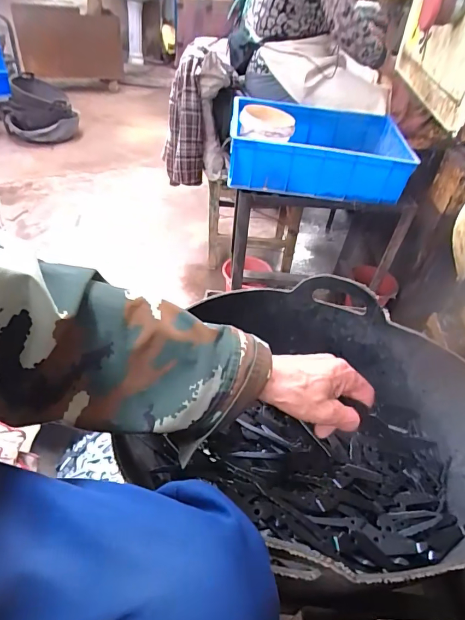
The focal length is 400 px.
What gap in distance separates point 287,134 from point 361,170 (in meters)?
0.233

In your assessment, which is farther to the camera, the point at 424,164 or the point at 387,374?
the point at 424,164

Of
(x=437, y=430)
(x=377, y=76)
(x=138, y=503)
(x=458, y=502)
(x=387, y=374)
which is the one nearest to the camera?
(x=138, y=503)

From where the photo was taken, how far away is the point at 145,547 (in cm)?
21.4

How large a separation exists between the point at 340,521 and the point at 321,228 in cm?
220.4

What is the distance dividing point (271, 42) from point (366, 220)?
85.5cm

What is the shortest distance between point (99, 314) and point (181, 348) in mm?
74

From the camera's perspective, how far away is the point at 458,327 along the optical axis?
66.8 cm

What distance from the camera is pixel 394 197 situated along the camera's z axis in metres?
1.193

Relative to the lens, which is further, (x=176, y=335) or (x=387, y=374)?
(x=387, y=374)

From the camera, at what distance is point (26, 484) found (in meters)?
0.256

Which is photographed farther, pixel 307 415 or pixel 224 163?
pixel 224 163

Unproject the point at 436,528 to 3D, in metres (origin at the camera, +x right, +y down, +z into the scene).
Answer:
(0.214, 0.230, 0.407)

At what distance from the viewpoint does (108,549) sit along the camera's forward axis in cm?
21.3

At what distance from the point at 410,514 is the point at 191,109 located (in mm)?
1446

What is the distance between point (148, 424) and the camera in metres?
0.343

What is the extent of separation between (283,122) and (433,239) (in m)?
0.768

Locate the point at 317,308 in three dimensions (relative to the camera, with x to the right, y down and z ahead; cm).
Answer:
(12.4, -0.2, 58.1)

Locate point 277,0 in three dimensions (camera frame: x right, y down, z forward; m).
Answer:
(0.142, -0.967, 1.288)

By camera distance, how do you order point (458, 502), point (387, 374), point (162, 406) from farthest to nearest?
point (387, 374) > point (458, 502) > point (162, 406)

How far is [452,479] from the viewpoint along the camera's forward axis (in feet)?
1.544

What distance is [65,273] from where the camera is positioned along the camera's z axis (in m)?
0.313

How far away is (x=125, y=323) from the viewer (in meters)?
0.330
